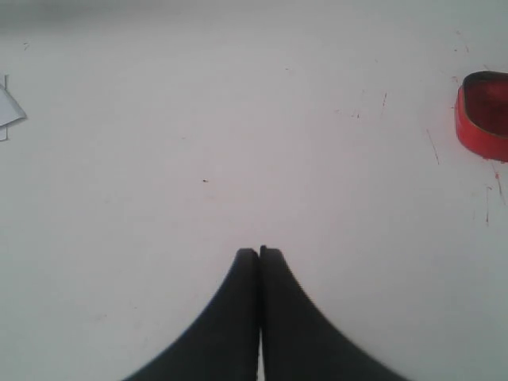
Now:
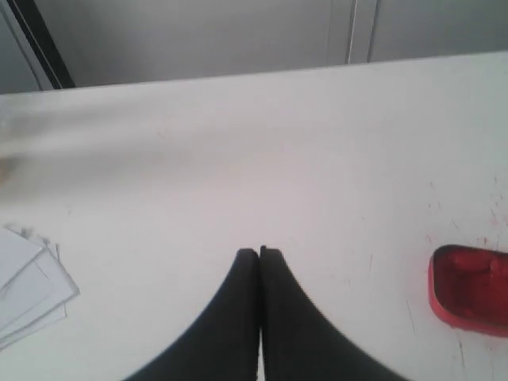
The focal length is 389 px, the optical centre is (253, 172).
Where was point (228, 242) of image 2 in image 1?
[213, 80]
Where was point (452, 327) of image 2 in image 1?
[485, 158]
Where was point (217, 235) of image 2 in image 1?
[199, 73]
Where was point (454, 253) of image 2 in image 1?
[488, 83]
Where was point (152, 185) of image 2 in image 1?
[126, 30]
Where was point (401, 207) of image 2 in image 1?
[423, 53]
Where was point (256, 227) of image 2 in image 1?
[248, 68]
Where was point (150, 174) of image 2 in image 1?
[125, 21]
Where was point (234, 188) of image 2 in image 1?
[224, 35]
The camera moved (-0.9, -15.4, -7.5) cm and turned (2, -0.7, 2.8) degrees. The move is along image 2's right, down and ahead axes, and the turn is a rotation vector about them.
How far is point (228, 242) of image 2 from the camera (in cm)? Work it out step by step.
Match in image 1: (213, 80)
Lens distortion: small
Without the rotation = (213, 80) rotated by (-2, 0.7, -2.8) degrees = (214, 96)
Shift in y = 96 − 242 = -146 px
Pixels from centre = 96 − 172 = -76 px
Depth = (focal length × move down − pixels from centre × move ahead) ÷ shift = (389 × (-15.4) − (-76) × (-7.5)) ÷ (-146) = (-5990.6 − 570) ÷ (-146) = -6560.6 ÷ (-146) = 44.9 cm
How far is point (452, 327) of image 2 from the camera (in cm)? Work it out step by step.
Match in image 1: (485, 158)
Lens distortion: small
Without the rotation = (485, 158) rotated by (-2, 0.7, -2.8) degrees = (491, 160)
Shift in y = 160 − 327 = -167 px
Pixels from centre = 160 − 172 = -12 px
Depth = (focal length × move down − pixels from centre × move ahead) ÷ shift = (389 × (-15.4) − (-12) × (-7.5)) ÷ (-167) = (-5990.6 − 90) ÷ (-167) = -6080.6 ÷ (-167) = 36.4 cm
